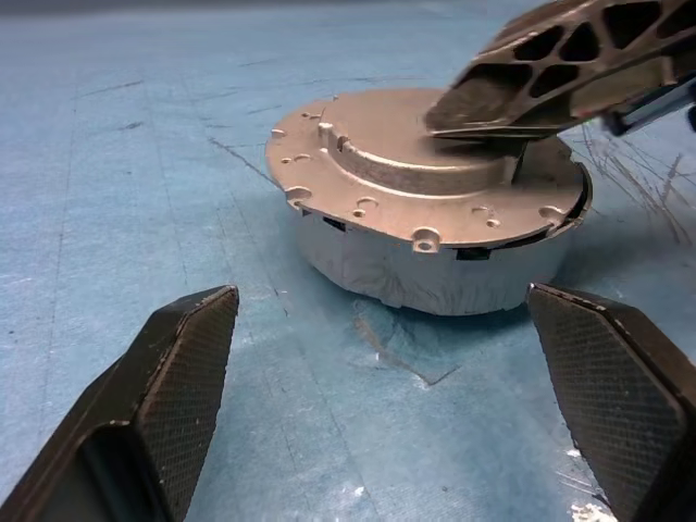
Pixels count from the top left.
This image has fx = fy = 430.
> How much distance separates the camera from the spot at (23,198) (centimeters)? A rough figure will do. Digits only.
17
> I'd like to know the distance between the spot at (271,394) and the motor housing at (436,277). I need it in centimeters. A rough figure will do. Digits only.
5
> How far from the camera would you say the motor housing at (436,277) is (centimeters)? A rough figure will do. Digits only.
11
> Distance of the spot at (186,409) relative to the spot at (42,257) (centimeters)? A rough figure will do. Digits only.
11
> Tell me how far into the scene the spot at (271,394) sits, measured from the camera. I need it in centimeters. A rough figure will do. Digits only.
11
> Give the depth of the spot at (431,172) relative to the camera. I need it in centimeters. A rough figure will do. Digits only.
11
> Does the spot at (42,257) lie beyond 10cm of the camera? Yes or no?
Yes
> From this vantage point, how far off is the spot at (344,429) (centimeters)? A rough figure will do. Digits only.
10
